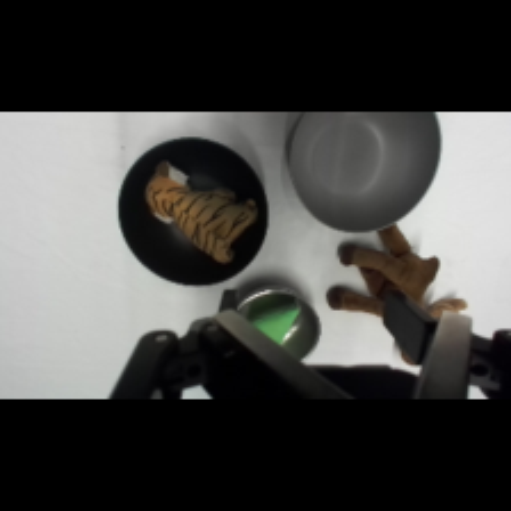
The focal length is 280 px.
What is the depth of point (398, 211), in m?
0.35
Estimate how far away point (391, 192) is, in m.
0.37
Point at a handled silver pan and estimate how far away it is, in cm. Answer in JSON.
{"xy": [274, 320], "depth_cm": 35.9}
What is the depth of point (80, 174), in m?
0.36
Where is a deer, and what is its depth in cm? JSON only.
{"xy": [393, 274], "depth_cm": 36.7}
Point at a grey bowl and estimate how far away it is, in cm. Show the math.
Position in the image: (363, 165)
Endpoints: (288, 172), (434, 172)
Apparent span = 434 - 288 = 146 px
True span ~ 17.6 cm
Depth = focal length * true span / apparent span = 280 * 17.6 / 146 = 33.8 cm
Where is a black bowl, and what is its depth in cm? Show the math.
Position in the image: (163, 254)
Endpoints: (119, 212), (268, 212)
Apparent span = 268 - 119 = 149 px
True span ~ 17.7 cm
Depth = focal length * true span / apparent span = 280 * 17.7 / 149 = 33.3 cm
